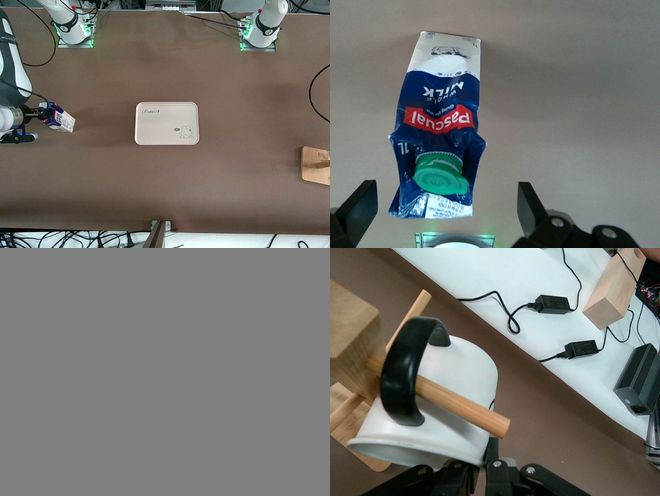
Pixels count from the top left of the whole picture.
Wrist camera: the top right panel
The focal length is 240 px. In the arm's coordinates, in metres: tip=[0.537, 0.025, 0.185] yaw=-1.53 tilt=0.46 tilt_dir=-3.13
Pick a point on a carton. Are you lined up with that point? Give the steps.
Carton: at (439, 131)
Spot straight below the gripper: (449, 187)
Error right in the picture ≈ -0.008 m
Error up in the picture ≈ 0.031 m
Picture right, in the arm's axes = (cos(yaw), sin(yaw)) = (cos(-1.53), sin(-1.53)) = (0.041, -0.999)
Picture up, in the arm's axes = (-sin(yaw), cos(yaw)) = (0.999, 0.041)
Move = error right · picture right + error up · picture up = -0.008 · (0.041, -0.999) + 0.031 · (0.999, 0.041) = (0.031, 0.009) m
Goal = tip + move = (0.537, 0.025) + (0.031, 0.009) = (0.568, 0.034) m
Distance to move = √(0.031² + 0.009²) = 0.032 m
Lined up (within 0.02 m)? 0.032 ≥ 0.02, so no
